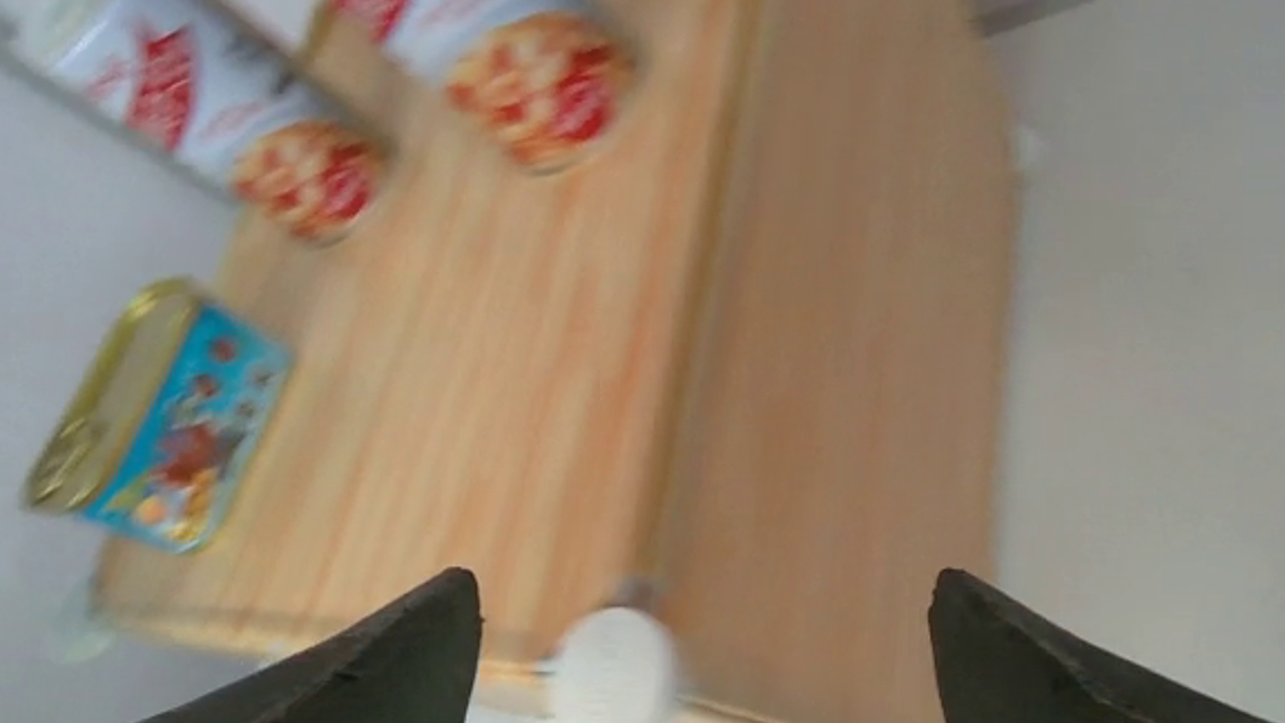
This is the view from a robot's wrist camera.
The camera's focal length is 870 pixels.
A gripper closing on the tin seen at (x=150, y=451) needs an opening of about 7.5cm.
